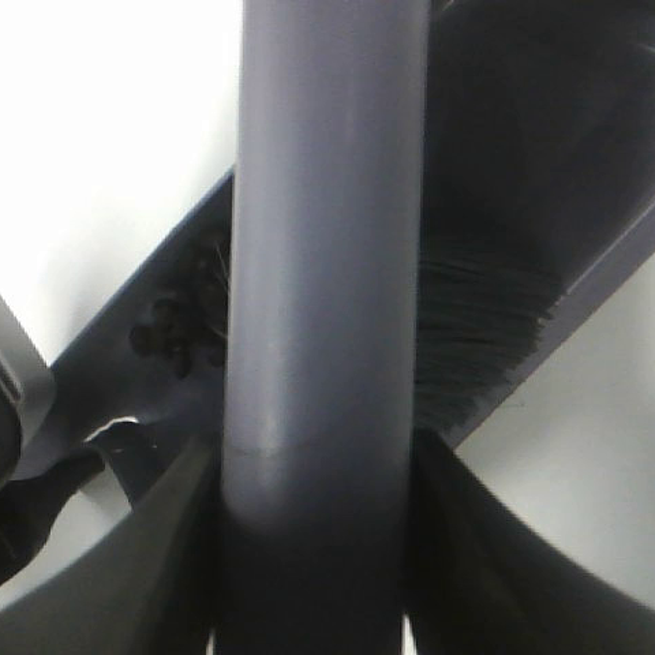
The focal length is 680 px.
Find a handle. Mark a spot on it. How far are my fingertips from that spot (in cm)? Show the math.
Where the fingertips would meet: at (311, 481), depth ≈ 12.0 cm
Handle: at (317, 273), depth ≈ 9.5 cm
Forward = object depth − fingertip depth = 9.5 − 12.0 = -2.5 cm
Right of the fingertips ≈ 0.1 cm
Down from the fingertips ≈ -3.6 cm
Straight-line distance = √(forward² + right² + down²) = √((-2.5)² + 0.1² + (-3.6)²) = 4.4 cm
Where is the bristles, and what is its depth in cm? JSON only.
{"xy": [481, 321], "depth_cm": 18.7}
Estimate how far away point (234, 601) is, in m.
0.10
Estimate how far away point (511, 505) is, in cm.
18.7
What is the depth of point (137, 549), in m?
0.08
